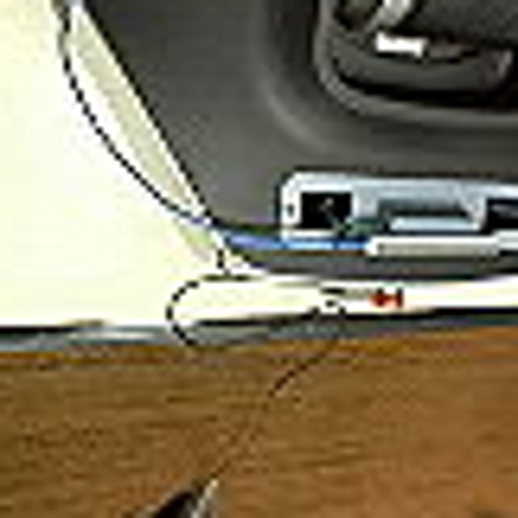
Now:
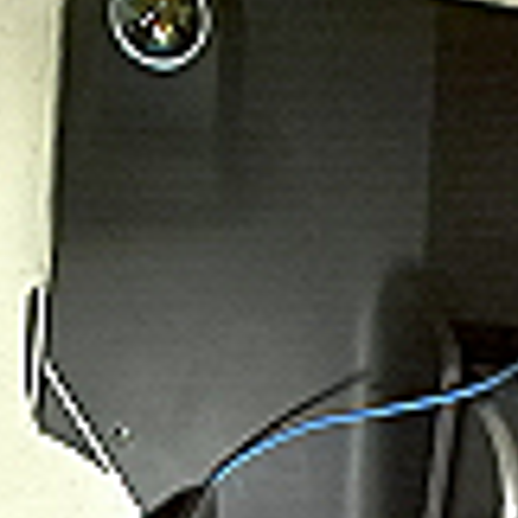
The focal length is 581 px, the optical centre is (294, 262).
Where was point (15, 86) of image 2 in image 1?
out of view
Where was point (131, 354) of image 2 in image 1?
out of view
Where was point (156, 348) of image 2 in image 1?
out of view
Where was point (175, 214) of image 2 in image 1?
out of view
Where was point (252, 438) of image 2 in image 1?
out of view
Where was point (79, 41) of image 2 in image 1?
out of view
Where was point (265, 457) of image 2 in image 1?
out of view
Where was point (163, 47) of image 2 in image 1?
out of view
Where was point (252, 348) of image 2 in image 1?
out of view
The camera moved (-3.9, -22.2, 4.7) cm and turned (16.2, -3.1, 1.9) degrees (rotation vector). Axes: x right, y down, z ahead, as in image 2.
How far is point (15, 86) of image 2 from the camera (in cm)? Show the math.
Same point in image 1: out of view, so can't triangulate
Depth by eye ≈ 58.0 cm
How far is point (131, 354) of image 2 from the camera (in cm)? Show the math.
Same point in image 1: out of view, so can't triangulate
Depth by eye ≈ 32.9 cm
